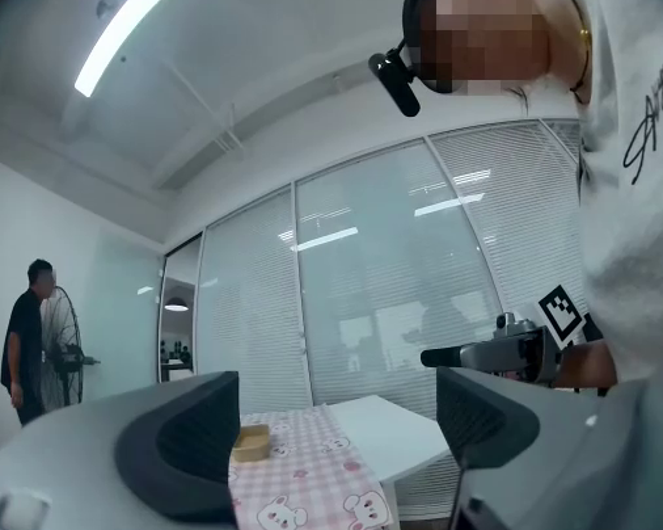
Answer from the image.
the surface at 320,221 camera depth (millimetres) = 1360
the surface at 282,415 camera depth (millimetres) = 735
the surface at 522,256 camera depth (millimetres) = 802
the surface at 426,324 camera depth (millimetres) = 902
